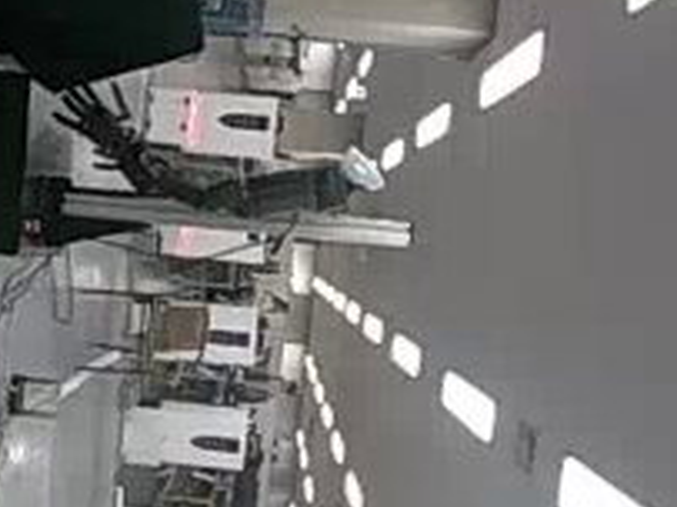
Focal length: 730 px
What distance separates the spot at (x=78, y=211) from the camera in meters? Answer in JSON. -> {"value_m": 2.30}
From the camera's viewpoint, is the spot at (x=28, y=111) closer in than the spot at (x=551, y=355)? Answer in JSON. -> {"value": true}
At what distance from the camera does the spot at (x=15, y=341) appear in meters? Answer in JSON. -> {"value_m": 3.03}
Distance of the spot at (x=601, y=131) relative to the spot at (x=15, y=341) in meters? Answer in JSON. -> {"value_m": 2.87}
If you measured from the camera, would the spot at (x=338, y=228) or the spot at (x=608, y=148) be closer? Answer in JSON. -> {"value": "spot at (x=338, y=228)"}
Calculate the distance from the spot at (x=28, y=111) to the spot at (x=78, y=211). Use meters. Answer in JSON. -> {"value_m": 0.35}
The spot at (x=601, y=131) is how far from the camera in meters? Answer in JSON. -> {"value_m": 3.63}
How far apart, point to point, are the spot at (x=551, y=355) and the spot at (x=338, y=228) in meters? Answer in JSON. -> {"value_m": 1.80}
